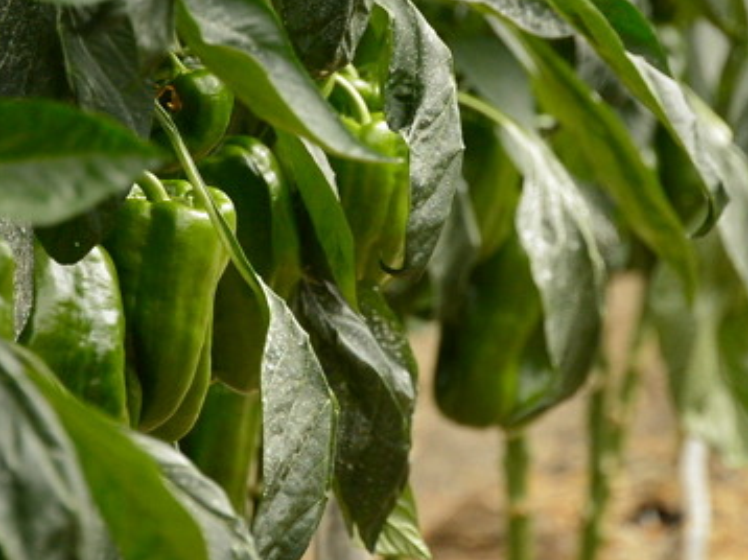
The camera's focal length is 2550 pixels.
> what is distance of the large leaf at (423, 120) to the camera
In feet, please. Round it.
4
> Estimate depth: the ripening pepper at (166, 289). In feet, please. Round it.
4
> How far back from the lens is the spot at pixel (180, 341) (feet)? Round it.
4
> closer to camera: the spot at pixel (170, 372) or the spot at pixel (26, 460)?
spot at pixel (26, 460)
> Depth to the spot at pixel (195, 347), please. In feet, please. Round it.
4
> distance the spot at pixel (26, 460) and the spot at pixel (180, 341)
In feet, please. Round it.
1
